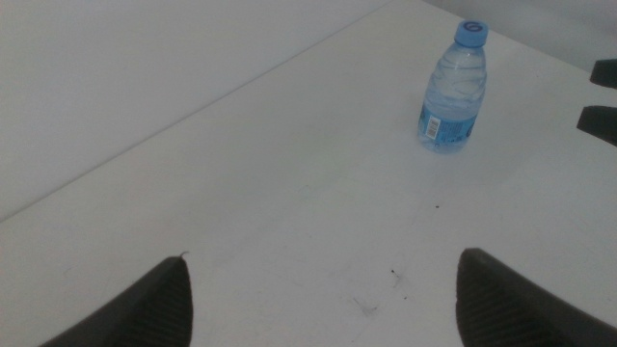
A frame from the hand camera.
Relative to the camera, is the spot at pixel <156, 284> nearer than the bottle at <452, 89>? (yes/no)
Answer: Yes.
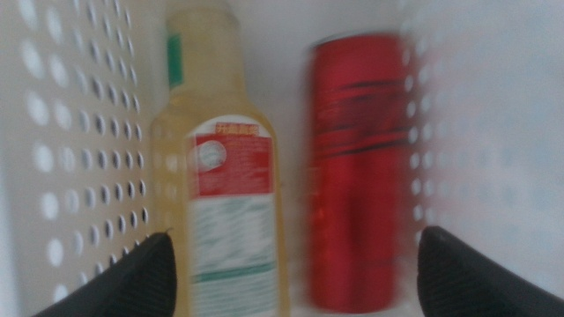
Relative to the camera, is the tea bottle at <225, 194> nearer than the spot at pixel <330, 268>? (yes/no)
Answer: Yes.
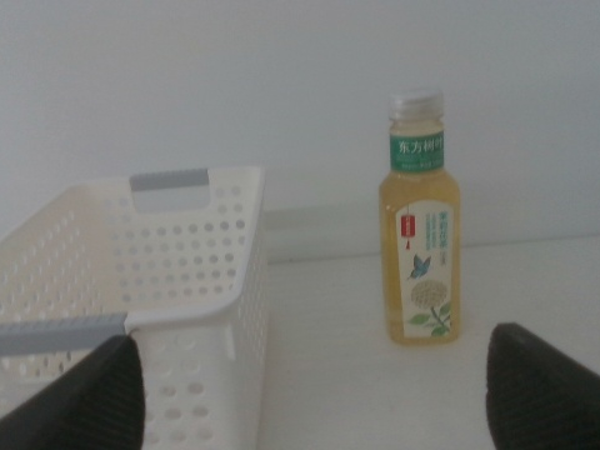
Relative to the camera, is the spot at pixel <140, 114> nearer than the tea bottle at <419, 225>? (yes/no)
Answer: No.
